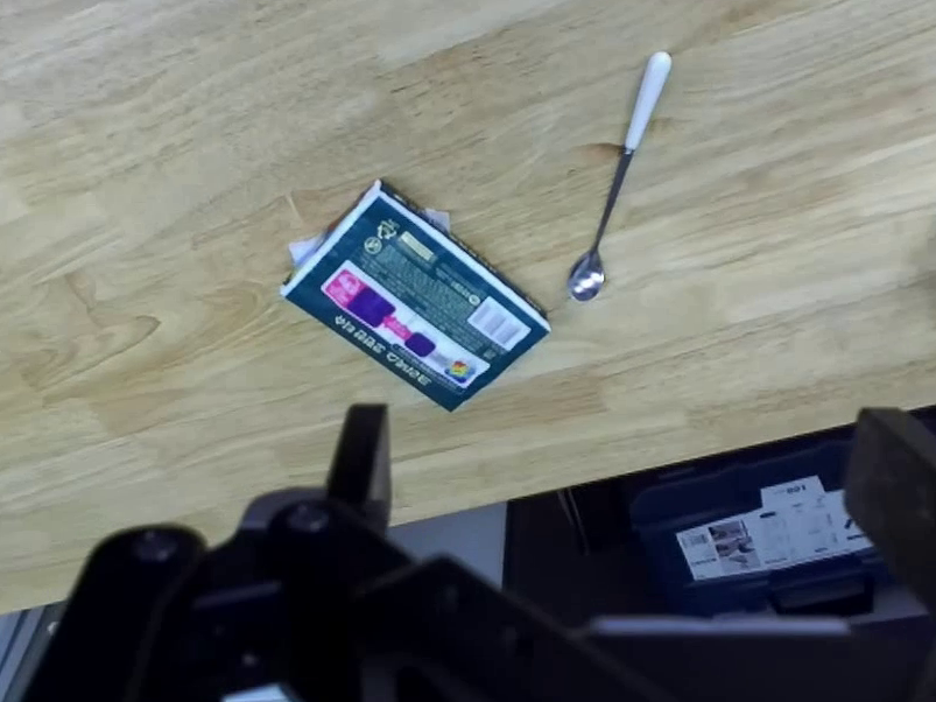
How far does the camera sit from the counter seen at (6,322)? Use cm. 67 cm
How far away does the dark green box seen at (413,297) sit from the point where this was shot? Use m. 0.59 m
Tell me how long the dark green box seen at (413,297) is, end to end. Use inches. 6 in
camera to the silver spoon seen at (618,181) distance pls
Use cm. 55 cm
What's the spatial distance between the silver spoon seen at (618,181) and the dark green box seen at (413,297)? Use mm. 158 mm
